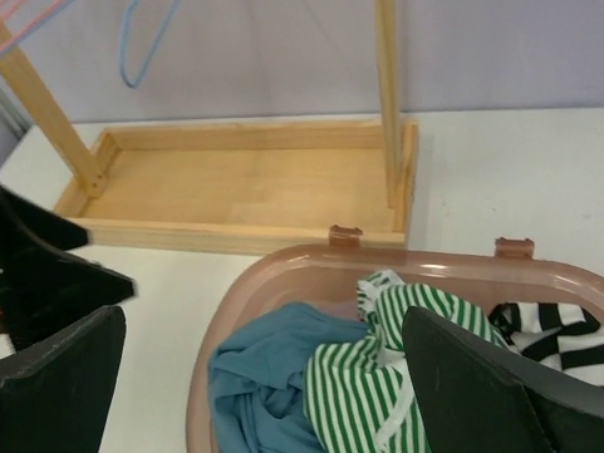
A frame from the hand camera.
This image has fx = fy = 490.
Input: Looking at the image, is the black-and-white striped garment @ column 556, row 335 situated on the gripper's left or right?
Output: right
Input: By how much should the gripper move forward to bring its tips level with the black-and-white striped garment, in cm? A rough figure will do.
Output: 16
